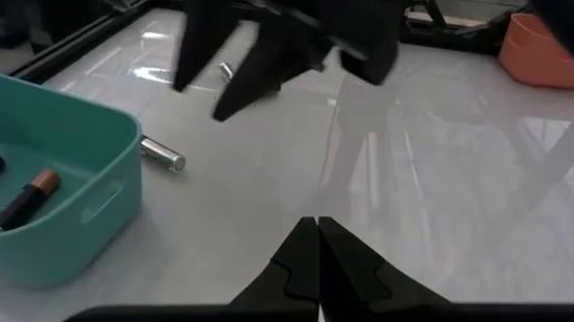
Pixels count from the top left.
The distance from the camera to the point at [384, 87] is forty centimetres.
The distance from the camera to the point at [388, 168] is twenty-nine centimetres.
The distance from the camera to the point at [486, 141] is thirty-four centimetres.
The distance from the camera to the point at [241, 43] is forty-six centimetres.
